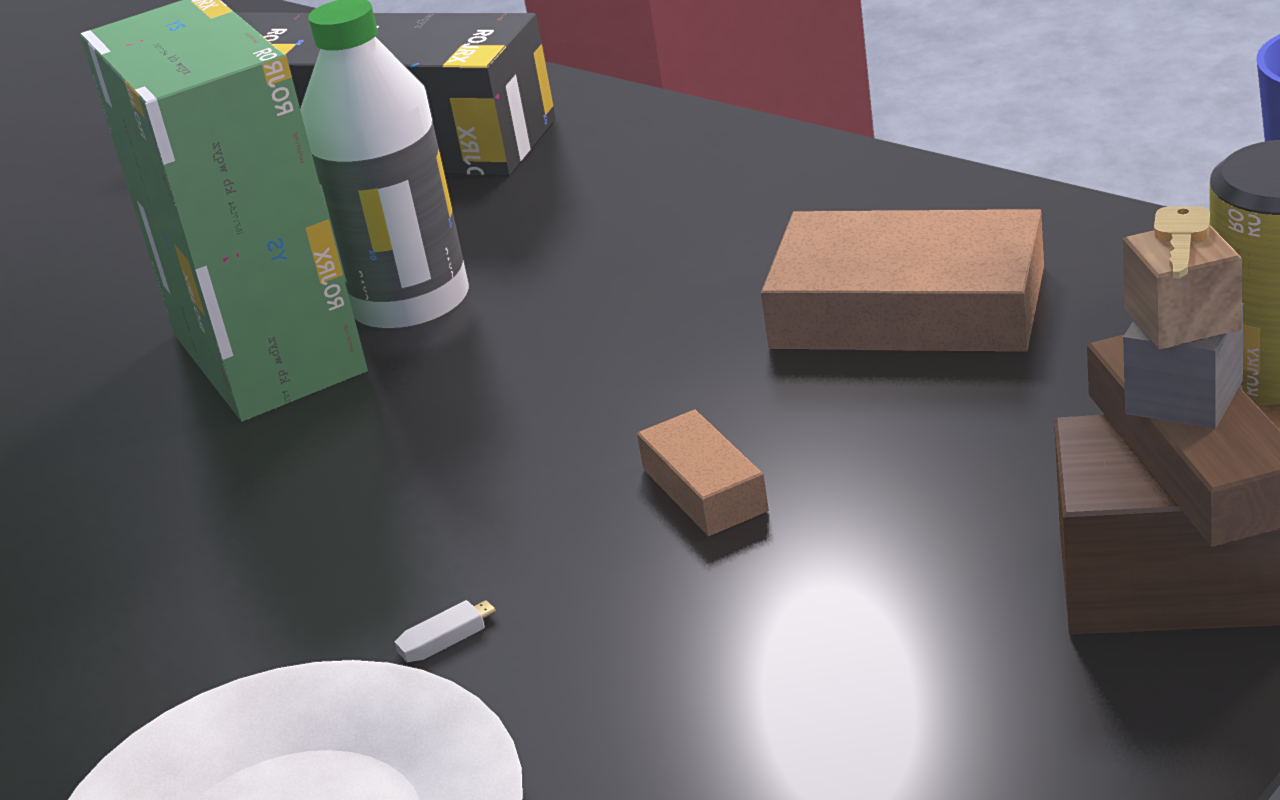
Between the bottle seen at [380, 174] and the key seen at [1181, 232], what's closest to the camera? the key
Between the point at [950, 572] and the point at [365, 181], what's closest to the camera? the point at [950, 572]
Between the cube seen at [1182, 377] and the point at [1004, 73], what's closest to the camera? the cube seen at [1182, 377]
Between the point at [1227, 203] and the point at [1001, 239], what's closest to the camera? the point at [1227, 203]
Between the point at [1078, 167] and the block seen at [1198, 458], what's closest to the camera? the block seen at [1198, 458]
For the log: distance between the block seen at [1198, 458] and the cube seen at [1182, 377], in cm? approx. 2.9 centimeters
